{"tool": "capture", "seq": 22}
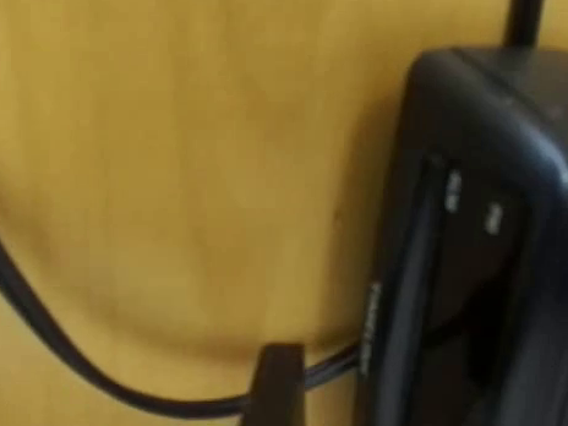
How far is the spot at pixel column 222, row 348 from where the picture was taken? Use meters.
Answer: roughly 0.178 metres
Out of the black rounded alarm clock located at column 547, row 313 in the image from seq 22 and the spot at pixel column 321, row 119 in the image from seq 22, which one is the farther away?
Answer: the spot at pixel column 321, row 119 in the image from seq 22
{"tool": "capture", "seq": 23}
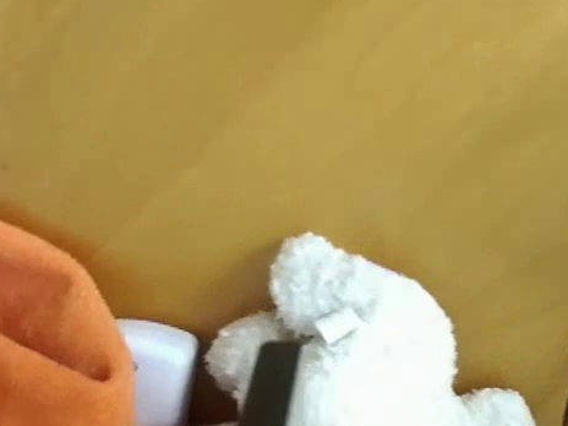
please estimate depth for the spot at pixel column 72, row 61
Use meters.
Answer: roughly 0.398 metres
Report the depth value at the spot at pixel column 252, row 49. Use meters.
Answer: roughly 0.380 metres
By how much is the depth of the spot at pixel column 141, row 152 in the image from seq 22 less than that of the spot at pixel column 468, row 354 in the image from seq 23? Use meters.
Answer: 0.250 metres
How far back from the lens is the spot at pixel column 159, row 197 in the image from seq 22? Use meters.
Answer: roughly 0.158 metres
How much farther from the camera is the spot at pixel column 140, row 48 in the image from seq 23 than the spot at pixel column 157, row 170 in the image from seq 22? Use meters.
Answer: 0.234 metres
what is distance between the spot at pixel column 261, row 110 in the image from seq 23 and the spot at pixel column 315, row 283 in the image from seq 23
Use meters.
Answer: roughly 0.077 metres
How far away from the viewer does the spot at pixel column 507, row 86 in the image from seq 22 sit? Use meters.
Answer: roughly 0.139 metres
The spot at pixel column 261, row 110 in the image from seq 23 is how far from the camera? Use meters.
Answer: roughly 0.388 metres
